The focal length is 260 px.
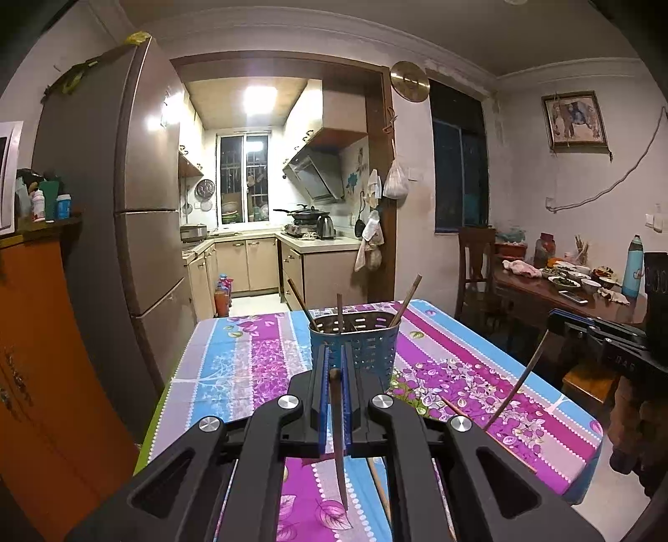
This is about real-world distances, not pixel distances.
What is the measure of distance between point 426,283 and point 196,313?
67.73 inches

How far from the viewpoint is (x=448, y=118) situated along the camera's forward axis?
167.4cm

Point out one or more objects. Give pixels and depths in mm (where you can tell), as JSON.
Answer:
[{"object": "blue perforated utensil holder", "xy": [362, 342], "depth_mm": 394}, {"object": "chair", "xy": [476, 267], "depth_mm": 1931}, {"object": "brown chopstick", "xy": [338, 442]}, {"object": "fridge", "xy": [125, 234], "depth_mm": 603}, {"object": "dark dining table", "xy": [560, 300]}]

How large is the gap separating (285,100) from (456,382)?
2.96 m

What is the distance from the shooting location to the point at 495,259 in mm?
1915

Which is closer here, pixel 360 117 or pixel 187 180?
pixel 360 117

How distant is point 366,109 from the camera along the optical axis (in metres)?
1.62

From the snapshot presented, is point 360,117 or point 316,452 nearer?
point 316,452

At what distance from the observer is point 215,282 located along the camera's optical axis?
257.4cm

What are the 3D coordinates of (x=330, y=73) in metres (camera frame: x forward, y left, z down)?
(1.353, 0.018, -1.483)

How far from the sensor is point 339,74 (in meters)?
1.38

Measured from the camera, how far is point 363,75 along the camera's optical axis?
1.37 m

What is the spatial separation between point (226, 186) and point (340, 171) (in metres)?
1.82

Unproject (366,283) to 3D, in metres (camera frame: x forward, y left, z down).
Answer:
(2.018, -0.262, -0.004)

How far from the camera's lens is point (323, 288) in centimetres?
190.2

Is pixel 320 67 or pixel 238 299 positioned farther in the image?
pixel 238 299

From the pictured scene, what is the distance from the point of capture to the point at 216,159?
9.853 feet

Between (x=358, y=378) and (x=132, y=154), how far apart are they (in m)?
0.94
